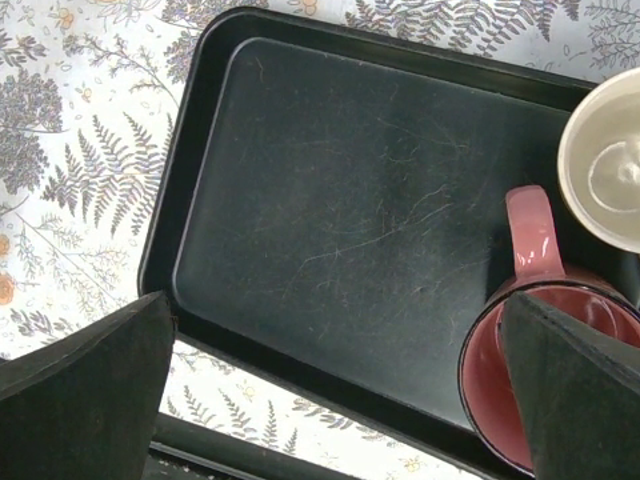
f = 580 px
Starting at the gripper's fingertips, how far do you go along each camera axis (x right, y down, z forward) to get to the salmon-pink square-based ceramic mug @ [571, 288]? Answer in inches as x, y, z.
3.9, 0.2, 3.7
